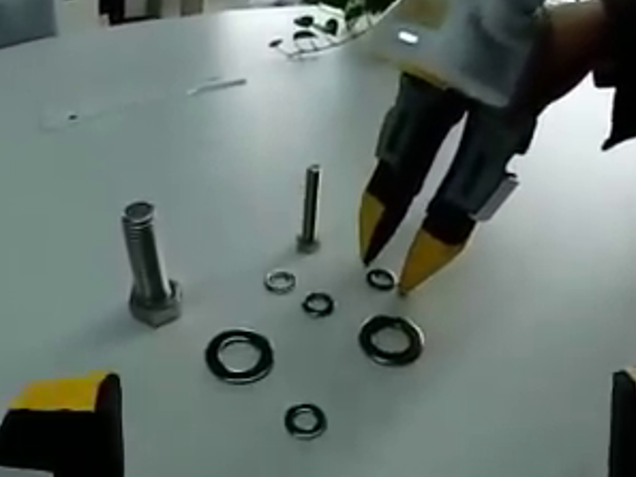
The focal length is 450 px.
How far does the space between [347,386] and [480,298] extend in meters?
0.115

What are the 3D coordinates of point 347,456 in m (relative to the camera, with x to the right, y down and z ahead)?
(0.012, 0.100, 0.189)

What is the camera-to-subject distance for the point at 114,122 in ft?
1.540

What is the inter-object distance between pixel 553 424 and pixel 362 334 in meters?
0.118

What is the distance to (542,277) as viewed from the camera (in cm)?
30.4

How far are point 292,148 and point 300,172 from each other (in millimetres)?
50

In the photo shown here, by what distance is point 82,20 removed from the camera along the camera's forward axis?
7.074ft

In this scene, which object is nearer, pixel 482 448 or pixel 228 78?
pixel 482 448

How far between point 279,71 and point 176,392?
0.586 meters

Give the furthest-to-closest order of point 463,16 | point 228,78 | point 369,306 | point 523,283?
point 228,78 > point 523,283 > point 369,306 > point 463,16

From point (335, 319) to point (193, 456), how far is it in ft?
0.380

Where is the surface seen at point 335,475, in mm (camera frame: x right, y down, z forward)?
(6, 106, 181)

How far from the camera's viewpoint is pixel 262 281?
283mm

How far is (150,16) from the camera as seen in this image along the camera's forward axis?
2985 mm

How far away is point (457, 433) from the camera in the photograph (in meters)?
0.200

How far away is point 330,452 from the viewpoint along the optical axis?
19.1 centimetres

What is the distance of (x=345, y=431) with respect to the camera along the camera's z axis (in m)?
0.201

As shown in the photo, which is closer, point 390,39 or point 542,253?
point 390,39

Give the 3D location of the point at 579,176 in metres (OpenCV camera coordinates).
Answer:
(0.302, -0.066, 0.459)

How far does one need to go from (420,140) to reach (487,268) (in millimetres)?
115

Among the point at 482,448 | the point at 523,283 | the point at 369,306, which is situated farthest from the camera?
the point at 523,283

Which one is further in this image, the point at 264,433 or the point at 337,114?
the point at 337,114

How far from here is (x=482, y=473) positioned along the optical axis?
18.1cm
